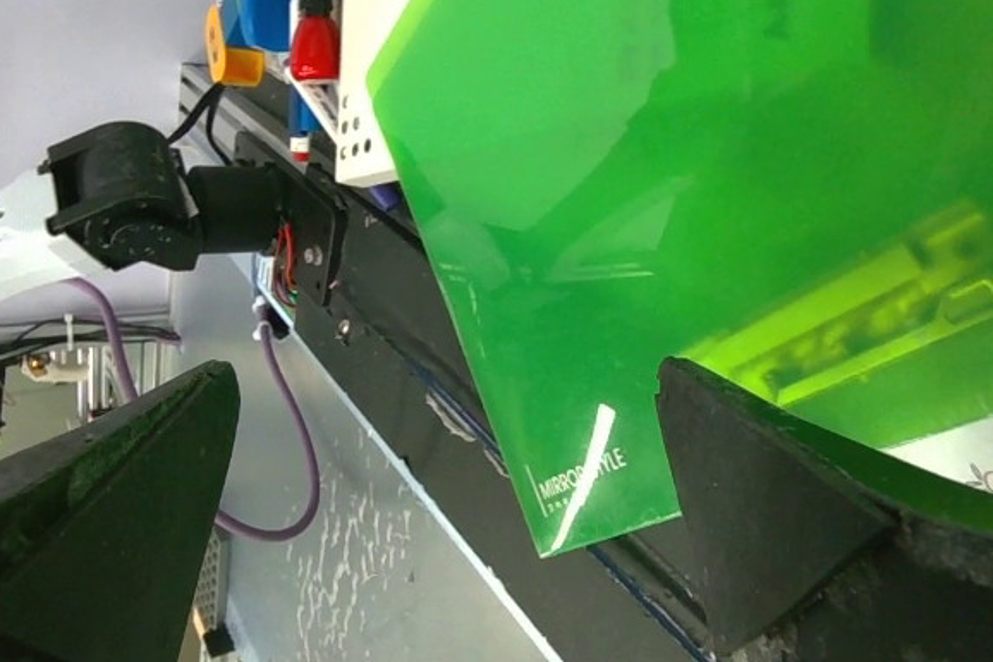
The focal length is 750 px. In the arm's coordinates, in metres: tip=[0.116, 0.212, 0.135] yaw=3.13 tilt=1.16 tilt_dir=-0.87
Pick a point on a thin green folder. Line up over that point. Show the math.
Thin green folder: pixel (724, 61)
Where the gripper would land: (785, 323)
Error right in the picture ≈ -0.022 m
Error up in the picture ≈ 0.077 m
Picture right, in the arm's axes = (cos(yaw), sin(yaw)) = (cos(3.13), sin(3.13)) = (-1.000, 0.012)
Picture up, in the arm's axes = (-sin(yaw), cos(yaw)) = (-0.012, -1.000)
Move = error right * picture right + error up * picture up = -0.022 * (-1.000, 0.012) + 0.077 * (-0.012, -1.000) = (0.021, -0.077) m
Goal = tip + move = (0.116, 0.212) + (0.021, -0.077) = (0.137, 0.135) m
Length of the move = sqrt(0.021^2 + (-0.077)^2) = 0.080 m
Lined up before the move (within 0.02 m)? 0.080 >= 0.02, so no
